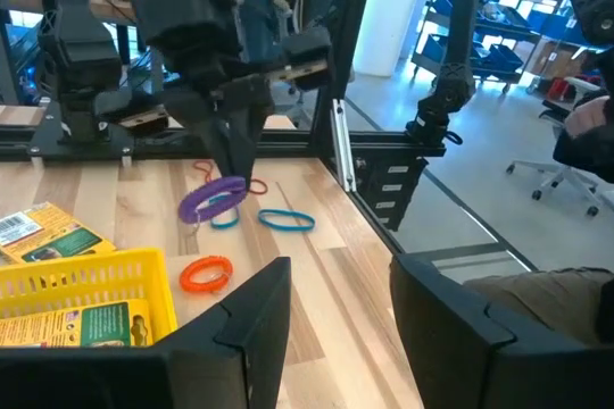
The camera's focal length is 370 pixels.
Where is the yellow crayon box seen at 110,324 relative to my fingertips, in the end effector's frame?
Left 17.0 cm, down 13.1 cm and forward 14.4 cm
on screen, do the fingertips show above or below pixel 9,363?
Above
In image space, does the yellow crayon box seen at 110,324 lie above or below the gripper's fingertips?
Below
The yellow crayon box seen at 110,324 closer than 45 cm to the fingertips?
Yep
